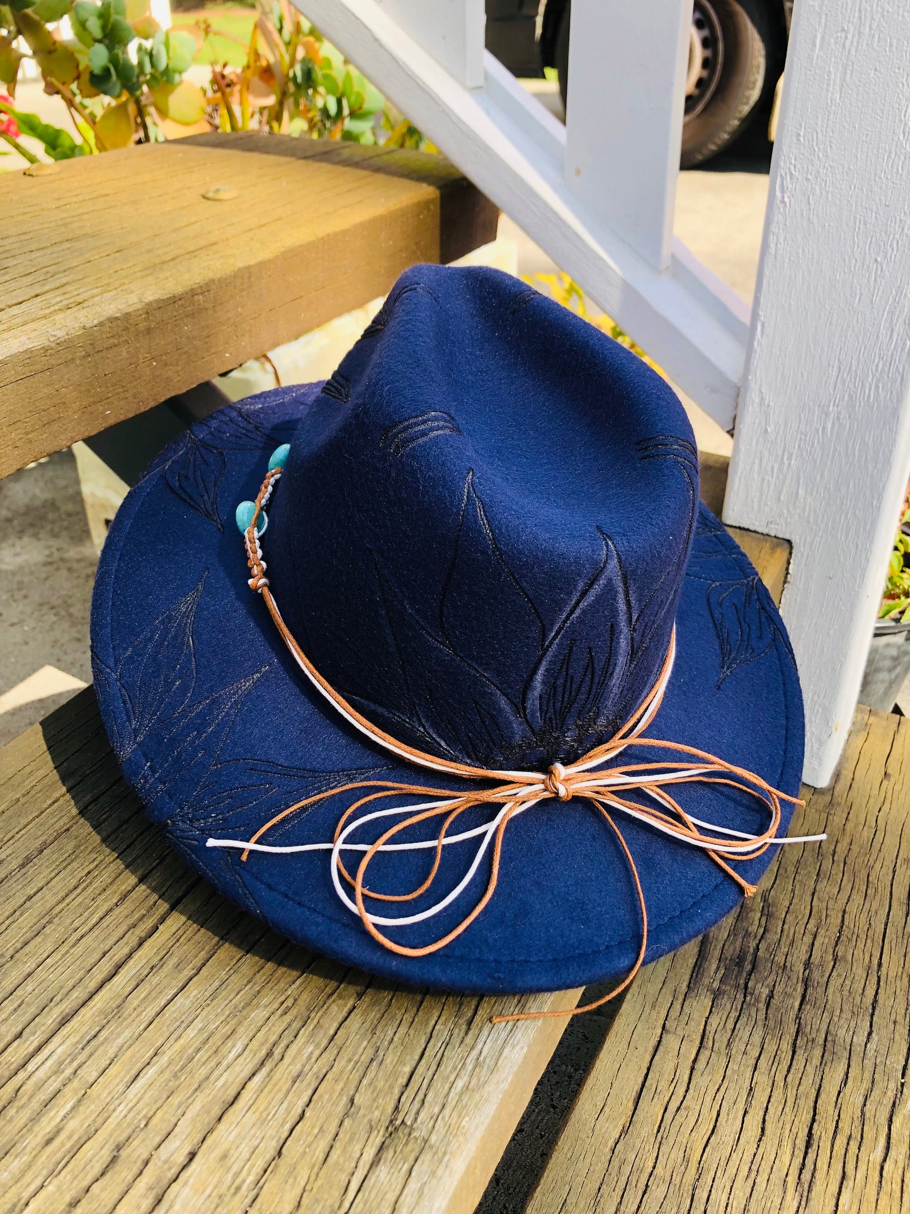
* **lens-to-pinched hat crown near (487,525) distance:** 0.469 m
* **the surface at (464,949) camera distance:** 0.479 m
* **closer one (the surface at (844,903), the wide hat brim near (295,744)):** The wide hat brim near (295,744)
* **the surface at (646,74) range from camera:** 0.707 m
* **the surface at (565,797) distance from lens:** 0.511 m
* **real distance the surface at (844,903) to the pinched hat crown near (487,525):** 0.387 m
